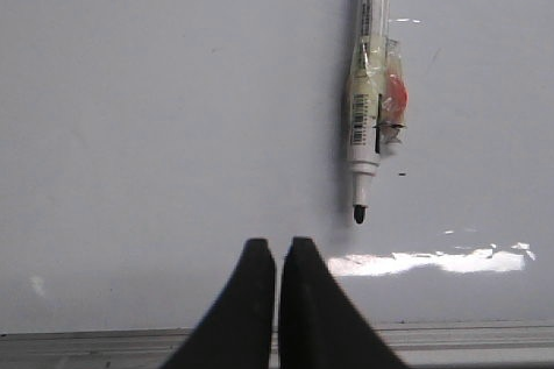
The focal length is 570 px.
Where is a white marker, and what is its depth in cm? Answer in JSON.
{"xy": [368, 82], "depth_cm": 26.1}
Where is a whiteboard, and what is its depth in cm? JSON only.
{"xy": [115, 94], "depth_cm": 28.2}
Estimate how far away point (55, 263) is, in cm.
26.0
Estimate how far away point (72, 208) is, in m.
0.267
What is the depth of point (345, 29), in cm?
29.4
